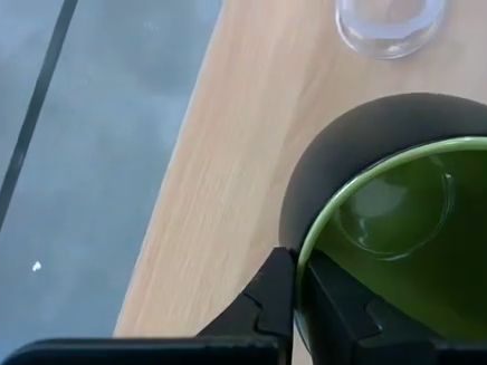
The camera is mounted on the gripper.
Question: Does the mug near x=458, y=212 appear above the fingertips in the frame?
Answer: Yes.

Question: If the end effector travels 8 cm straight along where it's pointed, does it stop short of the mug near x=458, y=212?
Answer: no

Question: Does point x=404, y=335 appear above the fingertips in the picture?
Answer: No.

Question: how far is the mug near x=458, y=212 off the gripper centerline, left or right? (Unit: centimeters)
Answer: 7.1 cm to the right, more or less.

